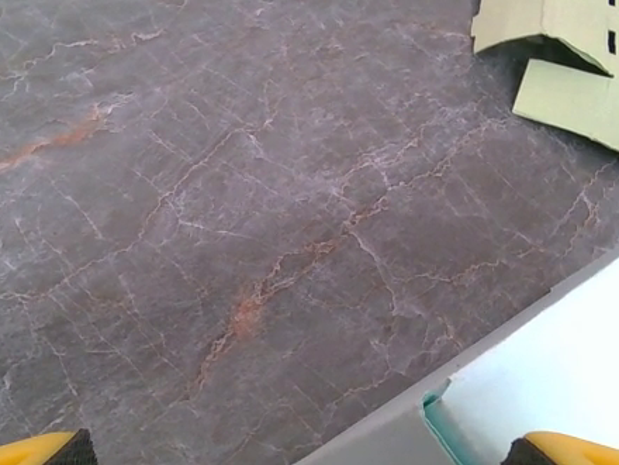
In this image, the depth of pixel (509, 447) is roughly 4 inches.
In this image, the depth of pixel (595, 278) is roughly 5 inches.
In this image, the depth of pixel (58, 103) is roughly 9 inches.
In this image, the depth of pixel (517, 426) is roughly 4 inches.
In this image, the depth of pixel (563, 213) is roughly 11 inches.
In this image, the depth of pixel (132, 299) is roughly 8 inches.
